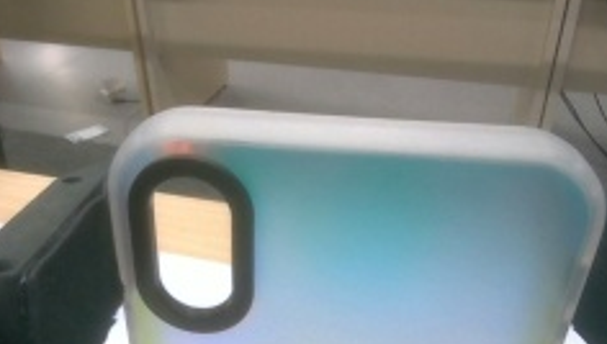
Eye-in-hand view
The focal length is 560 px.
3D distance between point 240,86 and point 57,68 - 89 cm
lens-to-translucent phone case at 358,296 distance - 8 cm
